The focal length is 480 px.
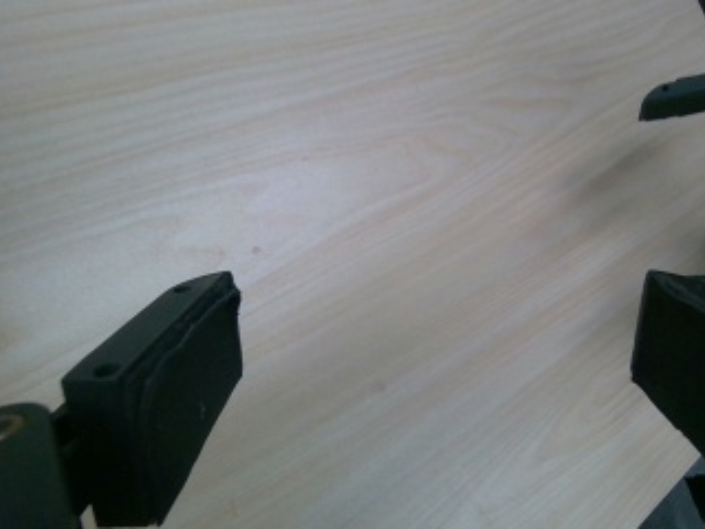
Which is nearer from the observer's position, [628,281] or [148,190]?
[148,190]

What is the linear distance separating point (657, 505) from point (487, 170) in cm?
22.3

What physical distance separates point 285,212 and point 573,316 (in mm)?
174

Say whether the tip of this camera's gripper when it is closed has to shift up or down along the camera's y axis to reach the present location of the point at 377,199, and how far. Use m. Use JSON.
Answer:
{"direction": "up", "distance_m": 0.040}

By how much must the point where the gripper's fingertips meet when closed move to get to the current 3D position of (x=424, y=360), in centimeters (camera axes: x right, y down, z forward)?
(1.7, 4.0, 12.2)

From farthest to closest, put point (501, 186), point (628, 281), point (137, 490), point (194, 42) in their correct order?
point (628, 281), point (501, 186), point (194, 42), point (137, 490)

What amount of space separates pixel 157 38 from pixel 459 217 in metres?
0.167

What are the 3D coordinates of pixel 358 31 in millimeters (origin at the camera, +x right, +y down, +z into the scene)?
(3, -124, 254)

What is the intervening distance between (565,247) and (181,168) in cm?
21.2

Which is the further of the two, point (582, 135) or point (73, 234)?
point (582, 135)

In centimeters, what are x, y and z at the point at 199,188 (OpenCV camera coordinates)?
(-6.6, -3.3, 21.5)

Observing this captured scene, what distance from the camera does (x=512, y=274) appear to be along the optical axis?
260 mm

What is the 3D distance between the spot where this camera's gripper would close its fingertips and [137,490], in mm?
70

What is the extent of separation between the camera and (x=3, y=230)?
7.47 inches

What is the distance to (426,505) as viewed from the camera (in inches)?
8.75

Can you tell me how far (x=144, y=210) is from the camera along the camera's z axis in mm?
206

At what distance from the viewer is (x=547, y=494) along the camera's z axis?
0.244m

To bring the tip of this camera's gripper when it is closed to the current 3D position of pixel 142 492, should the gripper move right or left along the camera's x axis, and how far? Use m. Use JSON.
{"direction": "left", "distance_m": 0.048}

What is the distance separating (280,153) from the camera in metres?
0.229

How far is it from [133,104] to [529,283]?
0.707ft

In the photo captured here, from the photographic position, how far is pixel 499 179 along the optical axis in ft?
0.879

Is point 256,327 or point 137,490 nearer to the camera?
point 137,490

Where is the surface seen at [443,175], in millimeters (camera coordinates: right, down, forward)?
(50, -48, 256)

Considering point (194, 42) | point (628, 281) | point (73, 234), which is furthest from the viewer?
point (628, 281)

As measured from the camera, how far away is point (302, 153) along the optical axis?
23.3cm

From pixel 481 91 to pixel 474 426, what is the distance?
0.616ft

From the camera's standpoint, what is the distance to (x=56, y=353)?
7.41 inches
